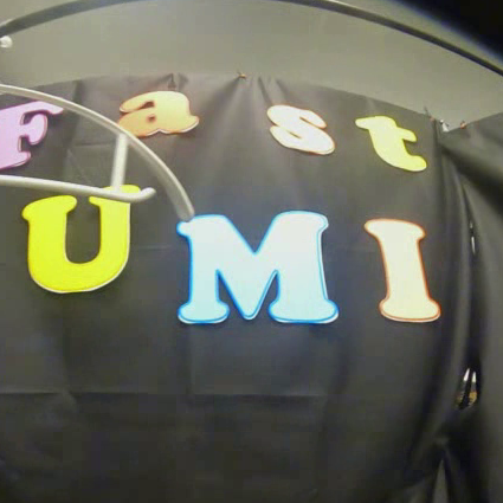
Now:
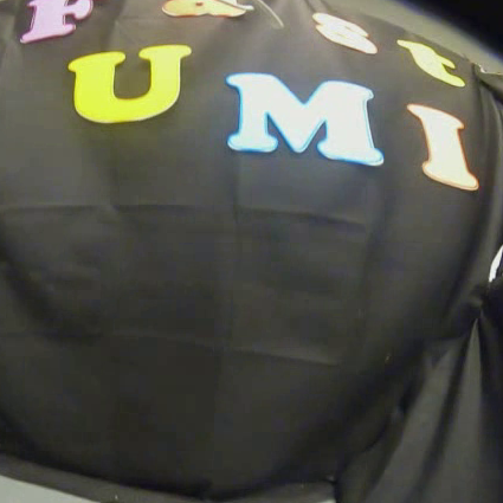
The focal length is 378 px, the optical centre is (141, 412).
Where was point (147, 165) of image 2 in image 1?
[98, 351]
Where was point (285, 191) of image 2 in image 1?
[238, 367]
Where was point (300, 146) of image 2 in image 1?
[251, 311]
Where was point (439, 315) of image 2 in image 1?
[402, 467]
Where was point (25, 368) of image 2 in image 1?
out of view
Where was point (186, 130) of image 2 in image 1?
[137, 299]
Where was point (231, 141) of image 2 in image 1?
[182, 313]
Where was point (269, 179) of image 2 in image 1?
[221, 354]
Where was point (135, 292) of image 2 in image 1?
[94, 482]
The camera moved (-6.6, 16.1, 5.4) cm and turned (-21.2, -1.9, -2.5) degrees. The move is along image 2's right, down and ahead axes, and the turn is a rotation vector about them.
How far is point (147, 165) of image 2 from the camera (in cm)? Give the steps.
Match in image 1: (98, 351)
Lens distortion: too large to triangulate
Depth by eye ~ 63.9 cm
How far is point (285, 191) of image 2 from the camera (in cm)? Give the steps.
Match in image 1: (238, 367)
Lens distortion: too large to triangulate
Depth by eye ~ 62.6 cm
